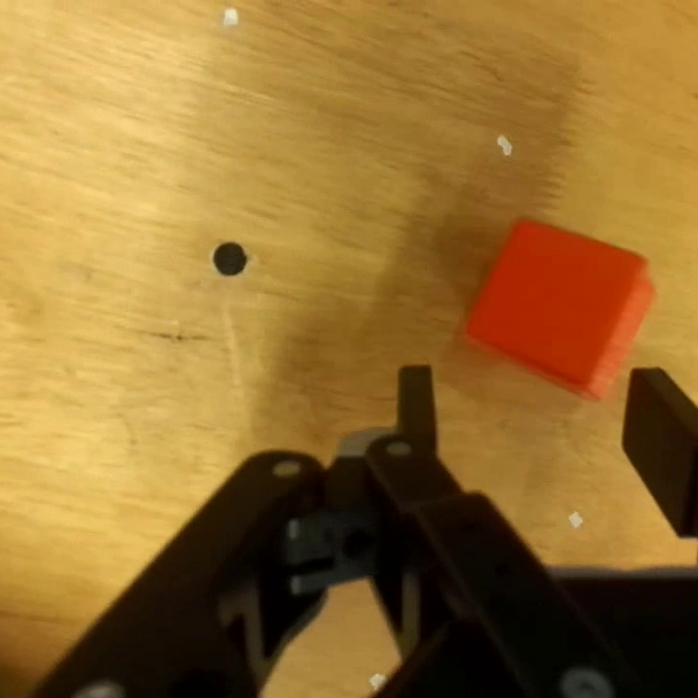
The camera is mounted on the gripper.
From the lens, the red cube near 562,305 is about 186 mm away.
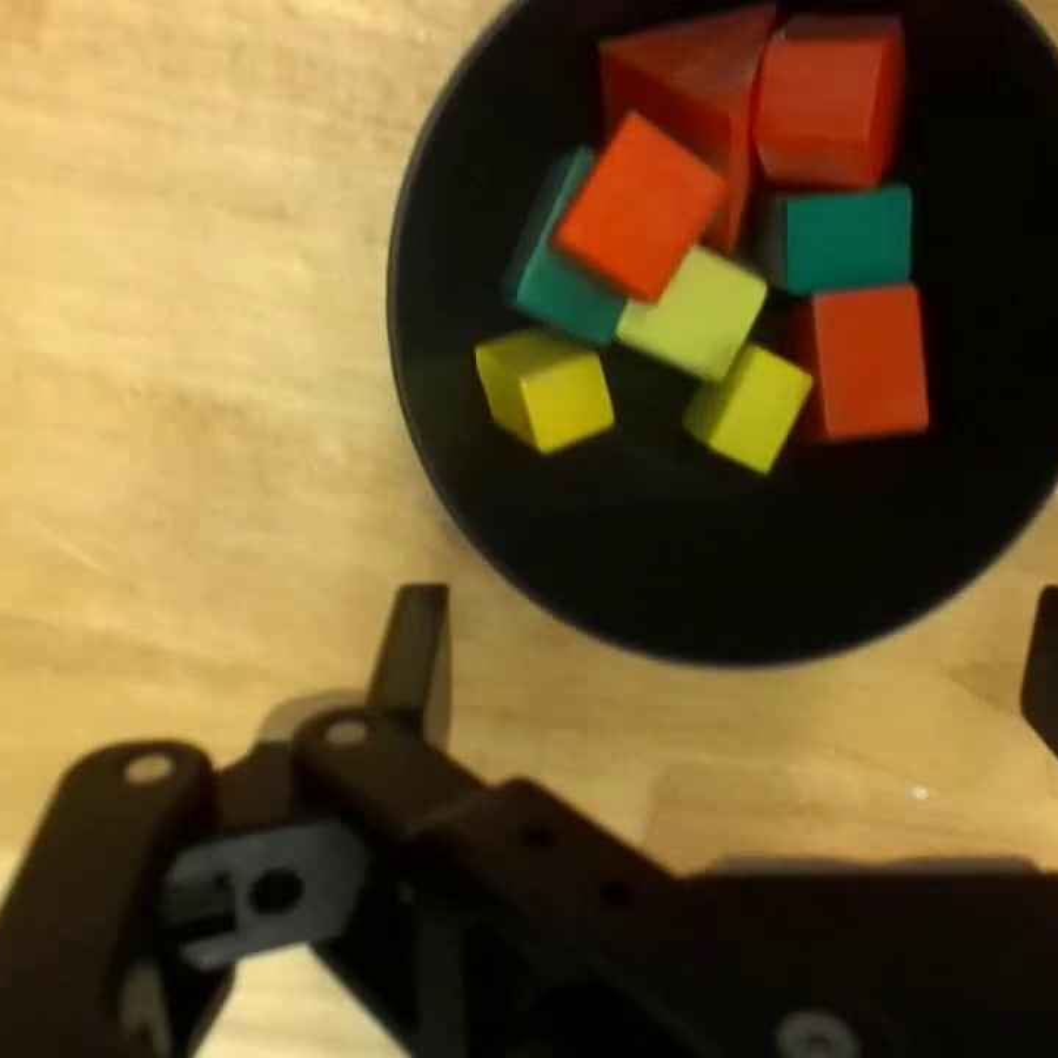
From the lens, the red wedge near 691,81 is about 253 mm away.
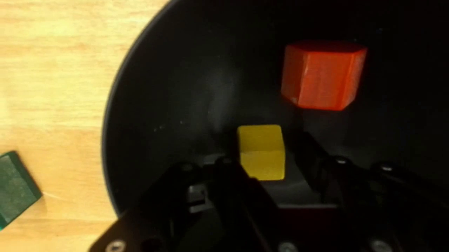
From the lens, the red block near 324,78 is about 120 mm away.
